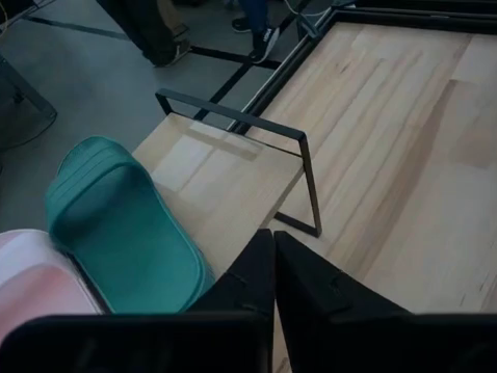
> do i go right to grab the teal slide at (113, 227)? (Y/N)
N.
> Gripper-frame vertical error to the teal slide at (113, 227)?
Down by 3.2 inches.
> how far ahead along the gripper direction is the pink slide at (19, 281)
5.1 inches.
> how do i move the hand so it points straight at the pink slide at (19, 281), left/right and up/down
Left by 7.5 inches; down by 4.1 inches.
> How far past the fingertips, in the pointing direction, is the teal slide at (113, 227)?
7.1 inches.
